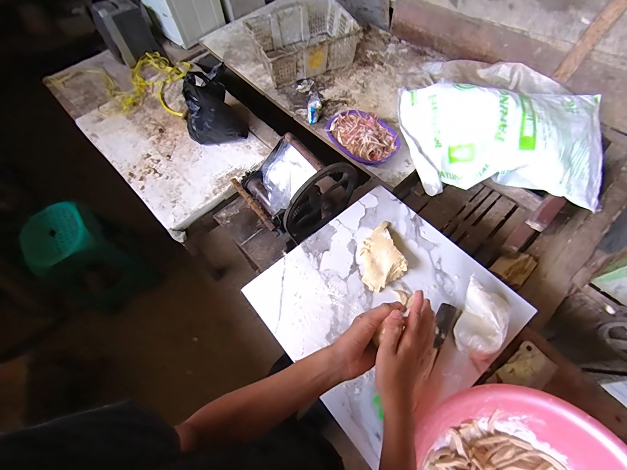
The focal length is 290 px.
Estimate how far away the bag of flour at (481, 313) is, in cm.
63.6
